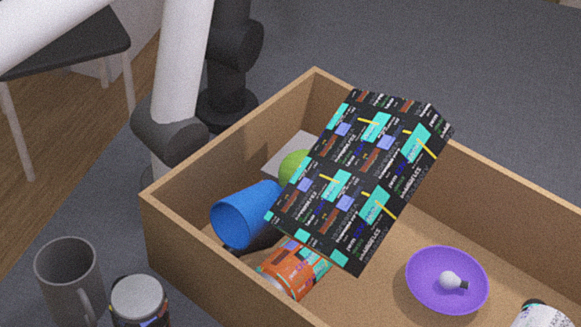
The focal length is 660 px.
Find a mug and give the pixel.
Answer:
[76, 294]

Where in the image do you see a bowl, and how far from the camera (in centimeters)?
[430,288], 103.2 centimeters

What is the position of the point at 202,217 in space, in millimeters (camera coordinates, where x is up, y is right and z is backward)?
(-87, -142, -1069)

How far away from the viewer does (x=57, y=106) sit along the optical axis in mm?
2537

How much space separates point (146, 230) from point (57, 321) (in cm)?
17.8

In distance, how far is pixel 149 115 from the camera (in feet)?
3.317

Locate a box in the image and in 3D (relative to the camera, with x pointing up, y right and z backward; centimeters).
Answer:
[359, 177], at (-1.7, 8.6, -82.9)

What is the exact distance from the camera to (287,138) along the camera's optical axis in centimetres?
117.5

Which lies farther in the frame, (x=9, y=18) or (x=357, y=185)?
(x=357, y=185)

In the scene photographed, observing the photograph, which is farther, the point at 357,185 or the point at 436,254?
the point at 436,254

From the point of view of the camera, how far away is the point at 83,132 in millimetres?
2444

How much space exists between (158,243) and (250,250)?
14.3 cm

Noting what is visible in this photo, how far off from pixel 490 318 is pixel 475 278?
65 mm

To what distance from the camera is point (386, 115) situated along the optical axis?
0.862 meters

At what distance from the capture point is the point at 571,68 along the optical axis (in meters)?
1.473

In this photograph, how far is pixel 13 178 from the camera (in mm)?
2265

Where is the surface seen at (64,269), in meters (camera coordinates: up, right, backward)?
(-0.155, -0.331, -0.968)

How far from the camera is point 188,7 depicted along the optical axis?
88.5 cm

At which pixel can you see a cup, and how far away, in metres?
(250, 209), 0.932 metres

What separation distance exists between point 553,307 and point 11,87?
7.330ft
